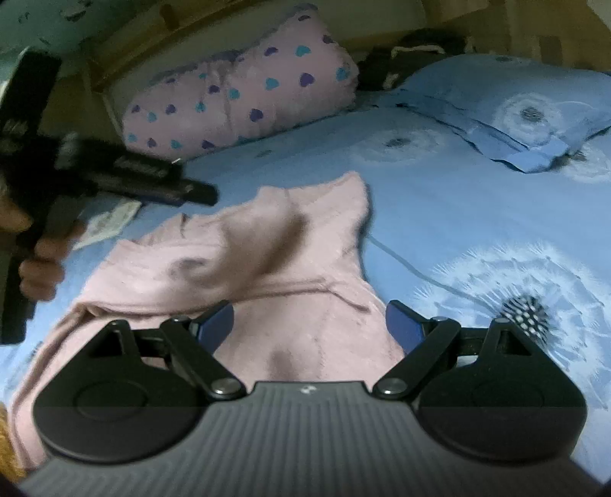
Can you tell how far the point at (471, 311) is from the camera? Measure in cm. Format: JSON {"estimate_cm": 16.4}
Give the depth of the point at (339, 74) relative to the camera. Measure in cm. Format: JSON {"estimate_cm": 73.8}
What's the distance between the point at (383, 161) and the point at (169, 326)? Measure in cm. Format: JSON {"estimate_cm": 41.3}
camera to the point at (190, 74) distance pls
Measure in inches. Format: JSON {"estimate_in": 33.4}
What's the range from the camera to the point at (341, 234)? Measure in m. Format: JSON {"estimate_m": 0.267}
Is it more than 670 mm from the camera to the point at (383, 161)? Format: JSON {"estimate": false}
